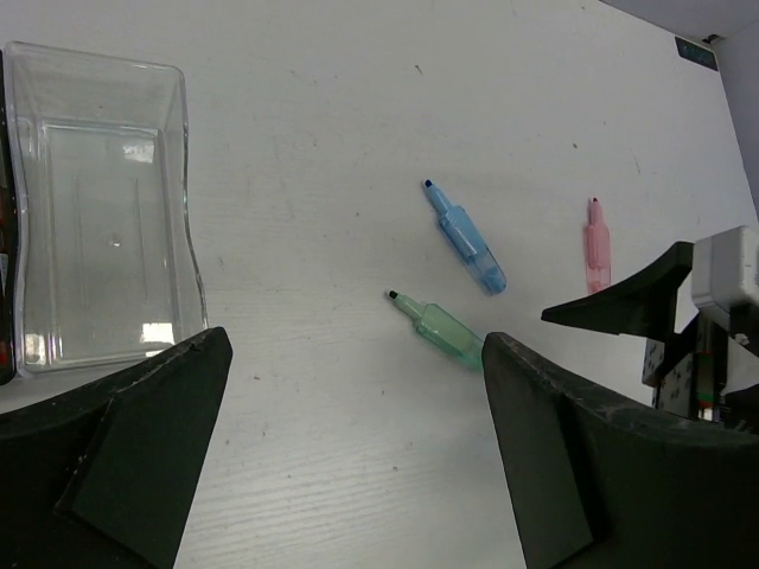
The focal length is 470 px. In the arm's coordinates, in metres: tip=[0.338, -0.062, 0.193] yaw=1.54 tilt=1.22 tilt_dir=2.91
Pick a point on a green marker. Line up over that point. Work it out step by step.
Green marker: pixel (435, 325)
Spot straight below the gripper: (233, 381)
Gap right in the picture ≈ 0.150 m
Gap up in the picture ≈ 0.050 m
Picture right, in the arm's axes = (cos(yaw), sin(yaw)) = (cos(1.54), sin(1.54)) = (0.031, 1.000)
Picture up, in the arm's axes = (-sin(yaw), cos(yaw)) = (-1.000, 0.031)
Move = gap right * picture right + gap up * picture up = 0.150 * (0.031, 1.000) + 0.050 * (-1.000, 0.031) = (-0.045, 0.152) m
Target = tip + move = (0.338, -0.062) + (-0.045, 0.152) = (0.293, 0.090) m
Distance to move = sqrt((-0.045)^2 + 0.152^2) = 0.159 m
Lined up before moving (within 0.02 m)? 0.159 >= 0.02, so no
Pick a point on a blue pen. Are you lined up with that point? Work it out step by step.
Blue pen: pixel (454, 222)
Spot straight below the gripper: (233, 381)
Gap right in the picture ≈ 0.167 m
Gap up in the picture ≈ 0.138 m
Picture right, in the arm's axes = (cos(yaw), sin(yaw)) = (cos(1.54), sin(1.54)) = (0.031, 1.000)
Picture up, in the arm's axes = (-sin(yaw), cos(yaw)) = (-1.000, 0.031)
Move = gap right * picture right + gap up * picture up = 0.167 * (0.031, 1.000) + 0.138 * (-1.000, 0.031) = (-0.133, 0.171) m
Target = tip + move = (0.338, -0.062) + (-0.133, 0.171) = (0.205, 0.109) m
Distance to move = sqrt((-0.133)^2 + 0.171^2) = 0.217 m
Lined up (within 0.02 m)? 0.217 >= 0.02, so no
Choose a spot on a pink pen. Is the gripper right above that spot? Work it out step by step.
Pink pen: pixel (597, 231)
Spot straight below the gripper: (233, 381)
Gap right in the picture ≈ 0.355 m
Gap up in the picture ≈ 0.168 m
Picture right, in the arm's axes = (cos(yaw), sin(yaw)) = (cos(1.54), sin(1.54)) = (0.031, 1.000)
Picture up, in the arm's axes = (-sin(yaw), cos(yaw)) = (-1.000, 0.031)
Move = gap right * picture right + gap up * picture up = 0.355 * (0.031, 1.000) + 0.168 * (-1.000, 0.031) = (-0.157, 0.360) m
Target = tip + move = (0.338, -0.062) + (-0.157, 0.360) = (0.181, 0.298) m
Distance to move = sqrt((-0.157)^2 + 0.360^2) = 0.393 m
Lined up (within 0.02 m)? 0.393 >= 0.02, so no
